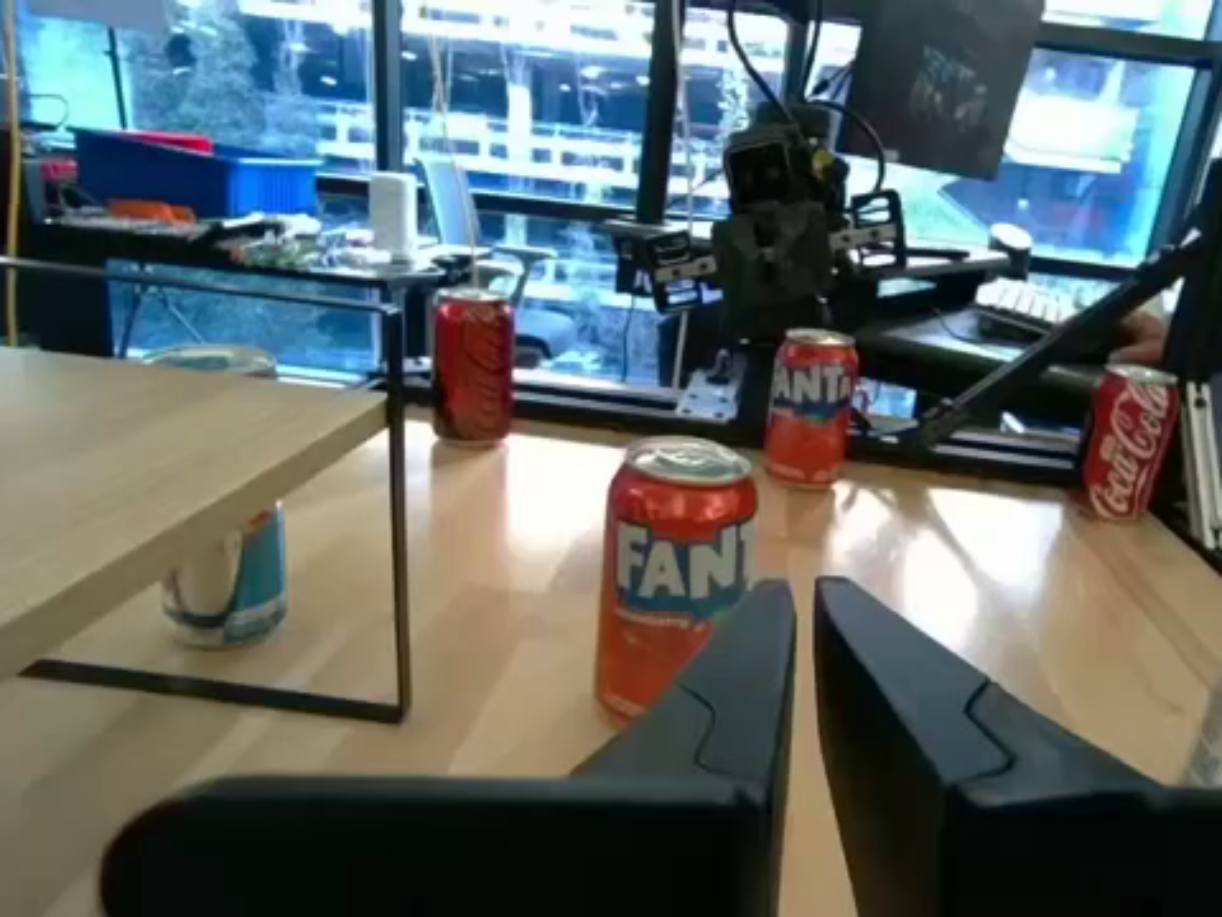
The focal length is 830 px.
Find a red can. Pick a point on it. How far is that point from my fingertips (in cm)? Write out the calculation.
Where the fingertips would meet: at (796, 611), depth ≈ 11.0 cm
Red can: at (1129, 421), depth ≈ 65.6 cm
Ahead = object depth - fingertip depth = 65.6 - 11.0 = 54.6 cm
Right of the fingertips ≈ 31.7 cm
Down from the fingertips ≈ -5.5 cm
Distance = sqrt(ahead^2 + right^2 + down^2) = sqrt(54.6^2 + 31.7^2 + (-5.5)^2) = 63.4 cm
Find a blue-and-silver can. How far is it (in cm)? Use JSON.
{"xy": [222, 587], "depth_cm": 37.9}
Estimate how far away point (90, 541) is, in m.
0.18
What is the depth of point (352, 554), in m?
0.49
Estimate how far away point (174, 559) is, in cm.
19.2
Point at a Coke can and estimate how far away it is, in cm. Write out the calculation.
Pixel: (472, 355)
Edge pixels: (473, 289), (473, 444)
Span in the image = 444 - 289 = 155 px
Physical span ≈ 12.5 cm
Distance = focal length * physical span / span in the image = 830 * 12.5 / 155 = 66.9 cm
